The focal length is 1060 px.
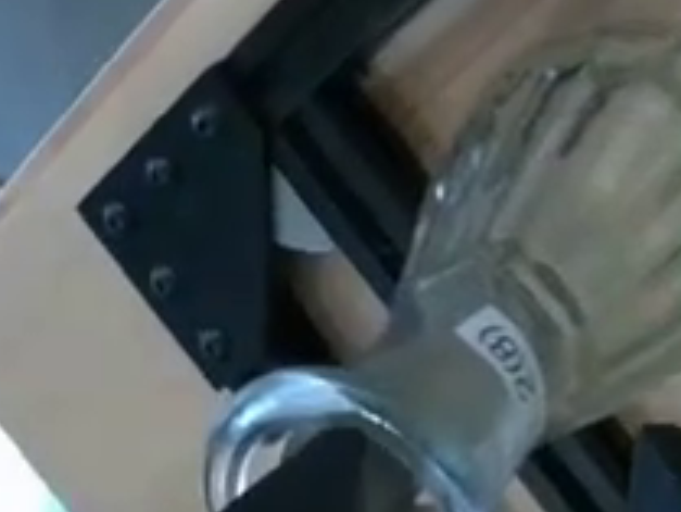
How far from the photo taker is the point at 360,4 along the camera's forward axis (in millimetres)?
233

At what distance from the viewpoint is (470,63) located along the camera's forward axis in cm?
23.5

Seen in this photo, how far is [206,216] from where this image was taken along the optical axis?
260mm

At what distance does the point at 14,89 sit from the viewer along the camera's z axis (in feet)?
4.879

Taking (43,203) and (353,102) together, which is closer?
(353,102)

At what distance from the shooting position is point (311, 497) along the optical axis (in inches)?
3.34

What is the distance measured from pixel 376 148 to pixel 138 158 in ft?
0.199

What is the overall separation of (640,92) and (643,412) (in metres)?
0.086

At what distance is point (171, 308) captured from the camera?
0.889ft

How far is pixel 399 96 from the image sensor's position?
0.247 metres

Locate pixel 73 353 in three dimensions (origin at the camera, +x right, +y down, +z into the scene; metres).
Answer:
(-0.078, 0.029, 0.316)

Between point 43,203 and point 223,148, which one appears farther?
point 43,203

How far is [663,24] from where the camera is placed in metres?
0.212

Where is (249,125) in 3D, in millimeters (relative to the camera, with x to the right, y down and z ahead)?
(-21, -30, 249)

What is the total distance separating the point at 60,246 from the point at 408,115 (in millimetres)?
116

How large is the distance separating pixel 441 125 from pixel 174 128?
0.065 m
